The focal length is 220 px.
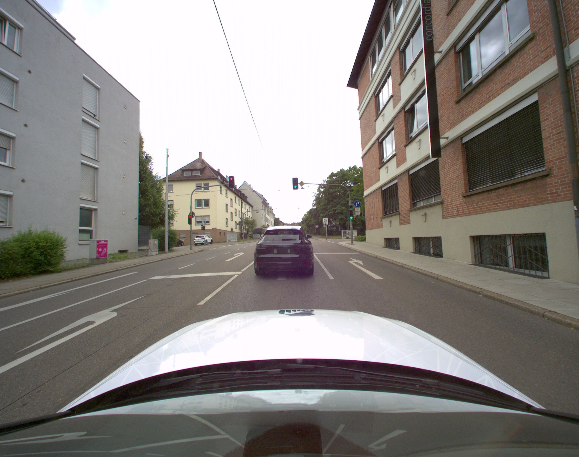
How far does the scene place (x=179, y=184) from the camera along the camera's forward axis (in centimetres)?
3798

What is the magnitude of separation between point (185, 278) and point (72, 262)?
32.2ft

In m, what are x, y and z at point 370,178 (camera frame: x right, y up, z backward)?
(6.49, 4.09, -18.27)

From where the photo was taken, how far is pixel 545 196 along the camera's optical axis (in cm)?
559

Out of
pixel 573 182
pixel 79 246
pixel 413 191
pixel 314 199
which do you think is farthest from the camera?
pixel 314 199

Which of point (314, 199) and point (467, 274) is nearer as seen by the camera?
point (467, 274)

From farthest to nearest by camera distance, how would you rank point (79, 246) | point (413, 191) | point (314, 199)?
1. point (314, 199)
2. point (79, 246)
3. point (413, 191)

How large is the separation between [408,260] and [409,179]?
17.1 ft

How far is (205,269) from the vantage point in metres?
8.99

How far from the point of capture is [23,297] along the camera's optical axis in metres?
6.13

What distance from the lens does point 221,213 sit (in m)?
40.2

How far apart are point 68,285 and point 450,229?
14333mm

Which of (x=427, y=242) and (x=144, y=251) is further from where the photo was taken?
(x=144, y=251)

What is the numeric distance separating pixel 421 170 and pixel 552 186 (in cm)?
601

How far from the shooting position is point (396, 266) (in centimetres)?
866

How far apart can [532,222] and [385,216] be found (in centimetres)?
940

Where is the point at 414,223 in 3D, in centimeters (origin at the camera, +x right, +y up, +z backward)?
(652, 23, -1167)

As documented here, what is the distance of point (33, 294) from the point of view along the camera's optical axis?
6218mm

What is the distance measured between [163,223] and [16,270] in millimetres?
13678

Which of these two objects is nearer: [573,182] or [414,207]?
[573,182]

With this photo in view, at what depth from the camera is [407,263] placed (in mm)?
8550

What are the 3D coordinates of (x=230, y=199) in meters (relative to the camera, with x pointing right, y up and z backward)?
(-13.37, 5.86, -45.86)

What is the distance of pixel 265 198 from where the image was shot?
7669 cm
